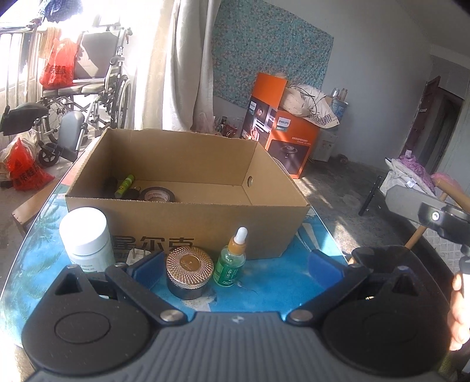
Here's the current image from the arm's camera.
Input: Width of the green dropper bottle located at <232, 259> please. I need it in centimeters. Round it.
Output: approximately 3 cm
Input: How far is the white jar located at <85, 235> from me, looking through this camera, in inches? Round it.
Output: approximately 7 in
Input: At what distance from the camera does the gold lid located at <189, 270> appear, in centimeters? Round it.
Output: approximately 25 cm
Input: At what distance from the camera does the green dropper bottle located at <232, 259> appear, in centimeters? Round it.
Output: approximately 27 cm
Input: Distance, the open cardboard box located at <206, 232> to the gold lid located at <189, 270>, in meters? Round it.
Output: approximately 0.05 m
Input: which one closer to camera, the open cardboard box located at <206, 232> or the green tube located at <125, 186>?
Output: the open cardboard box
